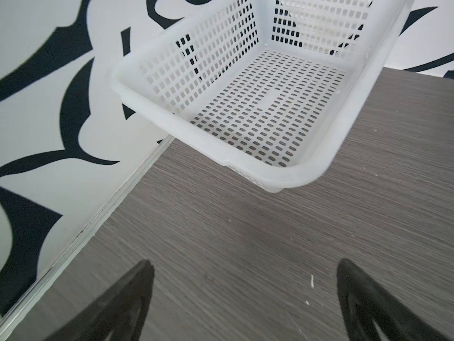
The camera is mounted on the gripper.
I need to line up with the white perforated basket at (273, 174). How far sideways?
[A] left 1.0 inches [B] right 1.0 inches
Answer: [B]
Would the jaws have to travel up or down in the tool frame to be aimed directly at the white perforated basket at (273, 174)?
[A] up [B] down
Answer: [A]
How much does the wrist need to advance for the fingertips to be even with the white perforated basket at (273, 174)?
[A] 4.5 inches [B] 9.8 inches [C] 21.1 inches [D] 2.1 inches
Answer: [D]
